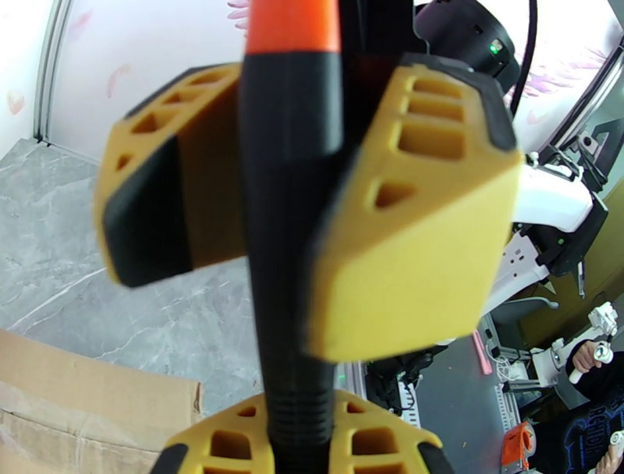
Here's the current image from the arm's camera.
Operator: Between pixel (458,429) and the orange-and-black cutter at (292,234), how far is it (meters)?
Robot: About 0.691 meters
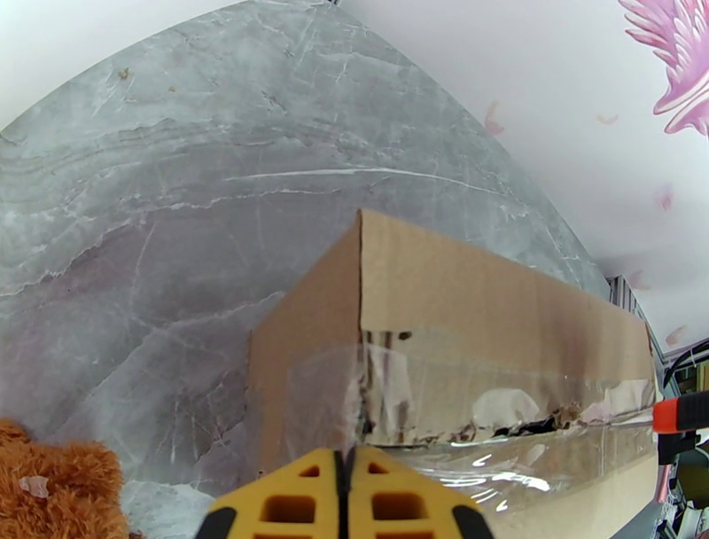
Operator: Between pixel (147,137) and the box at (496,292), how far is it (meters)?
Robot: About 0.278 meters
